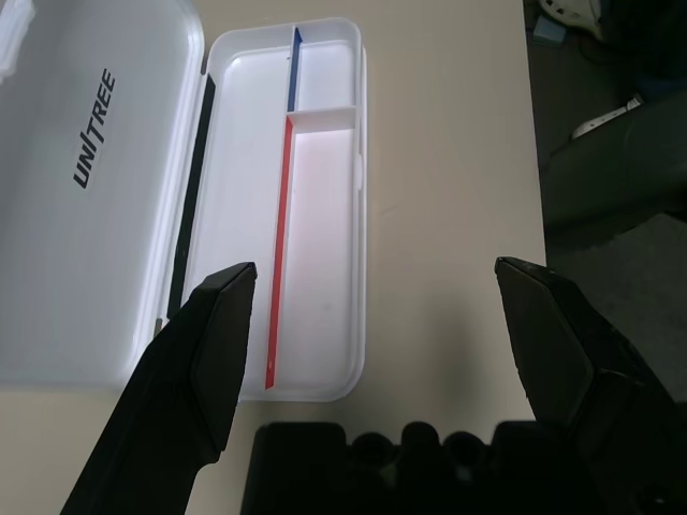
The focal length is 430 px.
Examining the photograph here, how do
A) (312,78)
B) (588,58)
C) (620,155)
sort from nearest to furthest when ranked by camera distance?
(312,78) < (620,155) < (588,58)

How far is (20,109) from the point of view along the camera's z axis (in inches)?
5.11

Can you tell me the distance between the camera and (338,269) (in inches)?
7.23

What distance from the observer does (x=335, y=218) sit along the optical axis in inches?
7.62

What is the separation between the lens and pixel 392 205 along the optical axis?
0.197 metres

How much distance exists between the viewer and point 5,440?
181mm

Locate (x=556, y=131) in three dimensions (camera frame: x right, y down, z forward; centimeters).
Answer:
(51.7, -31.4, 102.6)

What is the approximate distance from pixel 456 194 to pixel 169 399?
15.4cm

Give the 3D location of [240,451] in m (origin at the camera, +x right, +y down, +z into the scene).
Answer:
(-0.041, 0.076, 0.166)

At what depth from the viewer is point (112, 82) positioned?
17.1 centimetres

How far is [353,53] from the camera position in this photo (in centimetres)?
23.1

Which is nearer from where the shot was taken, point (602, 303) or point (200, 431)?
point (200, 431)

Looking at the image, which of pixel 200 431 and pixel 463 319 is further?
pixel 463 319

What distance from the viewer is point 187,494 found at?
0.276ft

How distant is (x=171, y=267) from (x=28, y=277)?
0.060 metres

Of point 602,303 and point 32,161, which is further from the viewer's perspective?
point 602,303

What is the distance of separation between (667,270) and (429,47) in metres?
0.858

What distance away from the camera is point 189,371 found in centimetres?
8.0

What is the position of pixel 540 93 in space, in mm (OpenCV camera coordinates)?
(498, -424, 1070)

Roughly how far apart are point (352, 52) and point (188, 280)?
0.493 feet

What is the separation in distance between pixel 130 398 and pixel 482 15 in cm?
25.1

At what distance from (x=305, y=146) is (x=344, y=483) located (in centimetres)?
17.9

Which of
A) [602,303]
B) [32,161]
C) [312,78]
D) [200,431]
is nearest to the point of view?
[200,431]
